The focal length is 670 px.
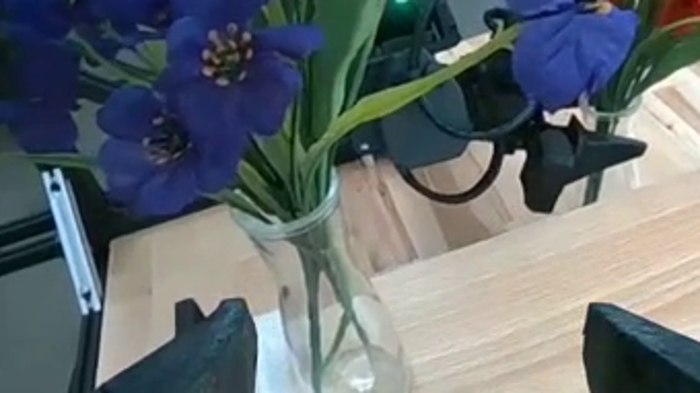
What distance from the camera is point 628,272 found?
0.374 metres

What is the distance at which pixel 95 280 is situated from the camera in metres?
0.713

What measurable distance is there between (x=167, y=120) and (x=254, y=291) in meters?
0.509

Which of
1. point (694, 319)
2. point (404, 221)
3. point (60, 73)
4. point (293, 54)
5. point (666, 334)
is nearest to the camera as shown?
point (666, 334)

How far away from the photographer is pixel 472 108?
498 mm

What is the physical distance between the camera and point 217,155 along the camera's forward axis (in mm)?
150

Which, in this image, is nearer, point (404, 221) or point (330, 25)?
point (330, 25)

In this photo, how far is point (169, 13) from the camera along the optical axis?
0.452ft

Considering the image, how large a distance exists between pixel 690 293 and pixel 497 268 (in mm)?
107

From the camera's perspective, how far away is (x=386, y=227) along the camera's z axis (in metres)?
0.673

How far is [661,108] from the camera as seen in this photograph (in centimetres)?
70.8

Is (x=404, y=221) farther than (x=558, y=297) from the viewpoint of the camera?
Yes

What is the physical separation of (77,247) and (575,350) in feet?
1.781

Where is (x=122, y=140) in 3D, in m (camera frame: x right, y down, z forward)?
(-0.053, -0.013, 0.159)

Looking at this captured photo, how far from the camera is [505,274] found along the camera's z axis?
0.396 m

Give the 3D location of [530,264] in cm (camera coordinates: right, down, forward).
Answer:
(10.9, 4.1, 39.8)

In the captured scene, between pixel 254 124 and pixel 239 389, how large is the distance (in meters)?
0.062

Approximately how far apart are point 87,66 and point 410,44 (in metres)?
0.298

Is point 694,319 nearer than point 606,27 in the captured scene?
No

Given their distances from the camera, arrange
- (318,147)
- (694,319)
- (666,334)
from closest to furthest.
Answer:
(666,334) < (318,147) < (694,319)

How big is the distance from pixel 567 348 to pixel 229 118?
0.876 feet

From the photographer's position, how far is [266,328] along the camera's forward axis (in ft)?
1.351

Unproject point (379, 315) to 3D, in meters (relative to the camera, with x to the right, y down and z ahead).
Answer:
(0.015, 0.058, 0.324)
